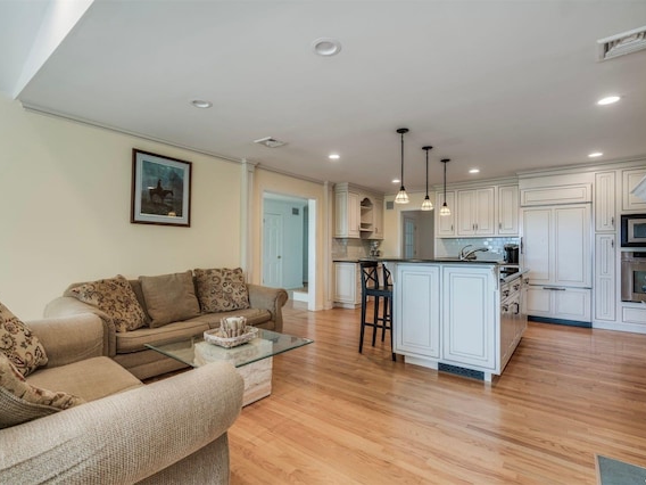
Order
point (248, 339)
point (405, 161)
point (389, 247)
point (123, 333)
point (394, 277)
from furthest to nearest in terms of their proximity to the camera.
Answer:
point (389, 247), point (405, 161), point (394, 277), point (123, 333), point (248, 339)

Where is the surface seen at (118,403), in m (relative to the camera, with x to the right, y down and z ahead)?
(-0.62, 0.49, 1.01)

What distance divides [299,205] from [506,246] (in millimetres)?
5203

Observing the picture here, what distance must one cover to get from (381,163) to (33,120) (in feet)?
12.9

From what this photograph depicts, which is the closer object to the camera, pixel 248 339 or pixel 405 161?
pixel 248 339

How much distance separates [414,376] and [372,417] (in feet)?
3.01

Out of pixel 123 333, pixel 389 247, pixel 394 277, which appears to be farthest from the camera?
pixel 389 247

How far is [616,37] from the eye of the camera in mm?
1903

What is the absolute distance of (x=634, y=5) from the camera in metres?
1.67

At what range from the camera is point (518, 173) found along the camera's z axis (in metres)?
5.39

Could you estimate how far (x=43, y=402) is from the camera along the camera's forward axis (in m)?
0.97

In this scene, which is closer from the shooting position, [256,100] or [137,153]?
[256,100]

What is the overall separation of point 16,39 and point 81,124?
2.91 feet

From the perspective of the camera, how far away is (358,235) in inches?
265

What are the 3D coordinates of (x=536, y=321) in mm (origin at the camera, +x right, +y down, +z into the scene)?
(3428, 1268, 5351)

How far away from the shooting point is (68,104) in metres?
2.85

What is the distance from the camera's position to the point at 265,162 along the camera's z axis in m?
4.80

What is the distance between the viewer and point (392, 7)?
5.50 ft

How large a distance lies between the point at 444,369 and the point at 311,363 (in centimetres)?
130

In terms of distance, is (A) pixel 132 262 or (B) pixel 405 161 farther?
(B) pixel 405 161

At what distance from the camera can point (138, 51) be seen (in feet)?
6.79

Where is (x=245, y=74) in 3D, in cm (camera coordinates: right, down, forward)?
(-55, -119, 235)

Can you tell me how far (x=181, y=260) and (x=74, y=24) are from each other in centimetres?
262
